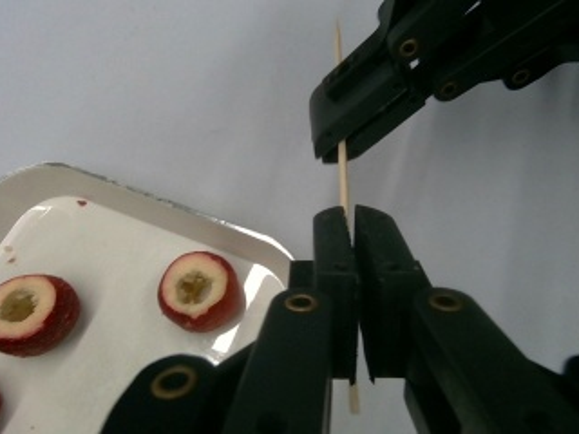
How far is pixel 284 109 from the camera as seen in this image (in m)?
0.208

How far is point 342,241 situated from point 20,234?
0.534 feet

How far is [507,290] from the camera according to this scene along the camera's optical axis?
16.5 centimetres

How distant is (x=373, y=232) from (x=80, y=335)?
135mm

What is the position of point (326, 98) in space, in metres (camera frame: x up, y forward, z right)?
(0.042, 0.139, 0.013)

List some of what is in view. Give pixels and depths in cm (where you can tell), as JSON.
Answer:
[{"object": "tray", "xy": [105, 190], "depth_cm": 17.7}, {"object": "thin wooden skewer", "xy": [342, 185]}]

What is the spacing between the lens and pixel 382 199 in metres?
0.185

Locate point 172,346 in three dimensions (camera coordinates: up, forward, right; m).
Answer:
(-0.052, 0.161, -0.047)

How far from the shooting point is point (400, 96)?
0.124 m

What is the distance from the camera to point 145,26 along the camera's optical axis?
236 millimetres

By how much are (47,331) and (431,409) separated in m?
0.141

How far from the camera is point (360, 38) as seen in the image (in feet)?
0.740

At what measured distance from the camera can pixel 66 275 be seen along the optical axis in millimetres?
174

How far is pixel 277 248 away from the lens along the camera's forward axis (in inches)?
6.21

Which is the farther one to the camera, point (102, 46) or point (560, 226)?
point (102, 46)

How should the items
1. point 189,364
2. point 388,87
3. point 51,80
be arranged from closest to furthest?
point 189,364 < point 388,87 < point 51,80

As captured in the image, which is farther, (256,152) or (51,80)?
(51,80)

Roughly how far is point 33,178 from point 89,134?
0.126 feet
